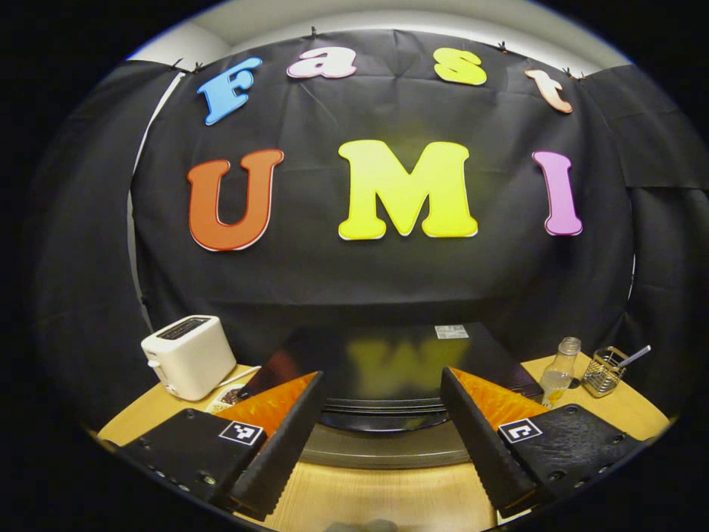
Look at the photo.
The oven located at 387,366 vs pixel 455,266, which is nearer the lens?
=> Between pixel 455,266 and the oven located at 387,366, the nearer to the camera turns out to be the oven located at 387,366.
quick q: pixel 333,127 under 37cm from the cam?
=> No.
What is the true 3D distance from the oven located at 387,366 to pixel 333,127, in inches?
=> From the oven located at 387,366 to pixel 333,127 it is 25in.
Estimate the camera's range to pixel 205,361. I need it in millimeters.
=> The range from the camera to pixel 205,361 is 415mm.
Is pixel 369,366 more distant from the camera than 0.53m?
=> No.
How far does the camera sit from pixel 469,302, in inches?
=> Pixel 469,302 sits 21in from the camera.
